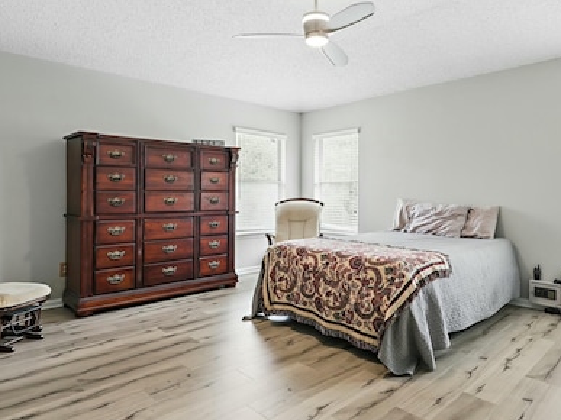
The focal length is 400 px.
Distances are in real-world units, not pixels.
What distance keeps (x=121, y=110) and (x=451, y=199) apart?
3.86 m

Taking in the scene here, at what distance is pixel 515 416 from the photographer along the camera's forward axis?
190 cm

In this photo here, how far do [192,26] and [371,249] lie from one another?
7.52 ft

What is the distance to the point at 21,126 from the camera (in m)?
4.17

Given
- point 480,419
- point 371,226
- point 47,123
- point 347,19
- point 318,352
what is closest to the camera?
point 480,419

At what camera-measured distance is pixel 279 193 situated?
20.3 feet

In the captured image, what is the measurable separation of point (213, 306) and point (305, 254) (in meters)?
1.35

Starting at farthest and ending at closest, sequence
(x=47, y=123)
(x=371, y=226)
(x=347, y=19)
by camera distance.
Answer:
(x=371, y=226) > (x=47, y=123) > (x=347, y=19)

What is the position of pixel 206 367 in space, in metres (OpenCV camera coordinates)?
(-0.45, 1.01, 2.70)

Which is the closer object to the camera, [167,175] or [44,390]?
[44,390]

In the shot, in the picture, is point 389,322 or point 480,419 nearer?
point 480,419

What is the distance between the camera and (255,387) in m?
2.39

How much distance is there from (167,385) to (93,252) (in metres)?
2.01

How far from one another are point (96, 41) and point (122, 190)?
1366 millimetres

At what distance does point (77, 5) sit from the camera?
304 centimetres

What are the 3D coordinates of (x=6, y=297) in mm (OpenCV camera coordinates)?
(-1903, 615, 3160)

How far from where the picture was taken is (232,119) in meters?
5.59

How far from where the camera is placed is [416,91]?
474 centimetres

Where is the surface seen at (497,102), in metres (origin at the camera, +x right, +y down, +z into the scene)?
(2.32, -1.15, 3.94)

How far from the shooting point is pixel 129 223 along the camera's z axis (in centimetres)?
424

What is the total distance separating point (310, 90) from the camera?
5.02 metres

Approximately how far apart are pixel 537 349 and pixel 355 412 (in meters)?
1.60
